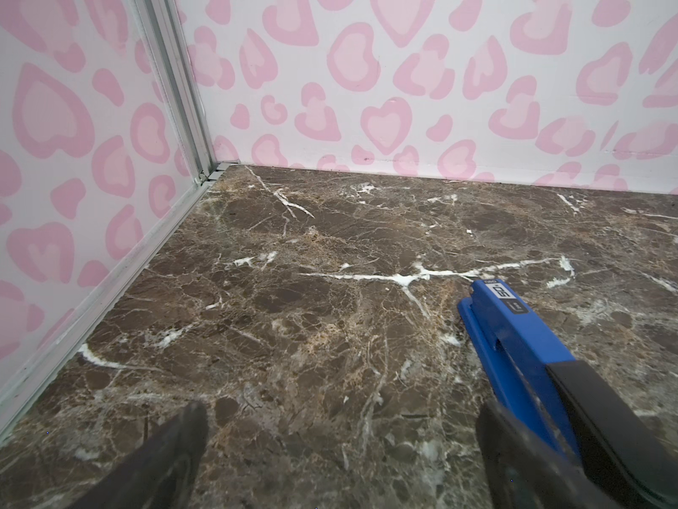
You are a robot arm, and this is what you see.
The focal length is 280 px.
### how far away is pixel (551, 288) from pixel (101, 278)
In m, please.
0.476 m

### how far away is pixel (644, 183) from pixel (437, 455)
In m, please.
0.509 m

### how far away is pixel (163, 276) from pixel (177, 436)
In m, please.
0.235 m

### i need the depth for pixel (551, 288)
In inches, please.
10.6 in

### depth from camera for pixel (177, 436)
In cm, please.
7.9 cm

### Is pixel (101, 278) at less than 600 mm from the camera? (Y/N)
Y

